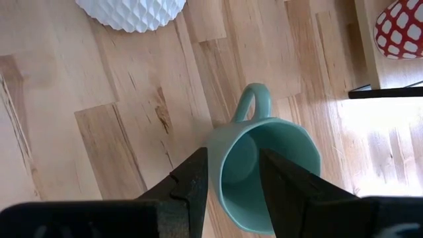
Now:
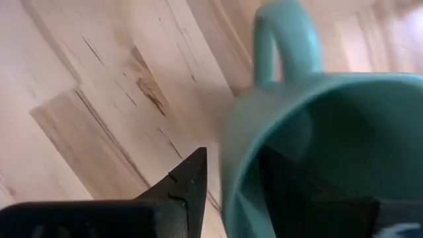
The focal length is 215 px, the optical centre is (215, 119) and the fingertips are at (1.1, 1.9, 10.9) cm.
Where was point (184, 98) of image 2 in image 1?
[183, 124]
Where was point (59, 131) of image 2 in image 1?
[90, 130]
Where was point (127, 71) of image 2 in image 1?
[151, 100]
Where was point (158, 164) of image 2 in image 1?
[155, 168]
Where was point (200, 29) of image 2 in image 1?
[202, 85]
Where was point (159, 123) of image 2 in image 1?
[163, 138]
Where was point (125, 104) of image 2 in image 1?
[143, 120]
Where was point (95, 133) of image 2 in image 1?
[116, 136]
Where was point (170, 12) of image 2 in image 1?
[187, 72]
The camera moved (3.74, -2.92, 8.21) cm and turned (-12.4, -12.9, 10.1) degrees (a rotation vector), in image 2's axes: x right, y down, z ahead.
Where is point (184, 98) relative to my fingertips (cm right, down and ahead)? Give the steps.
In image 1: (183, 124)
Lens distortion: small
Corrected for the turn = (183, 124) rotated by (12.4, 12.9, -10.1) degrees = (229, 78)
Parallax in x = 229 − 184 = 45 px
Pixels from centre = 229 − 215 = 14 px
Depth = (focal length × move right − pixels from centre × move ahead) ÷ parallax = (215 × 3.74 − 14 × 8.21) ÷ 45 = (804.1 − 114.94) ÷ 45 = 689.16 ÷ 45 = 15.3 cm
Right of the camera = (x − centre x) × depth ÷ focal length = (184 − 215) × 15.3 ÷ 215 = -2.2 cm
Down from the camera = (y − centre y) × depth ÷ focal length = (98 − 119) × 15.3 ÷ 215 = -1.5 cm
From the fingertips = (right, down, depth) − fingertips = (-2.2, -1.5, 15.3) − (1.1, 1.9, 10.9) = (-3.3, -3.4, 4.4) cm
Between the fingers? no
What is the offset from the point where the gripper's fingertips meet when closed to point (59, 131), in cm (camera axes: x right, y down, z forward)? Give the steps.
In image 1: (90, 130)
Lens distortion: small
Corrected for the turn = (90, 130) rotated by (12.4, 12.9, -10.1) degrees = (147, 100)
Parallax in x = 147 − 59 = 88 px
Pixels from centre = 147 − 215 = -68 px
Depth = (focal length × move right − pixels from centre × move ahead) ÷ parallax = (215 × 3.74 − (-68) × 8.21) ÷ 88 = (804.1 − (-558.28)) ÷ 88 = 1362.38 ÷ 88 = 15.5 cm
Right of the camera ≈ -11.5 cm
Down from the camera ≈ 0.9 cm
From the fingertips = (right, down, depth) − fingertips = (-11.5, 0.9, 15.5) − (1.1, 1.9, 10.9) = (-12.6, -1.0, 4.6) cm
Between the fingers? no
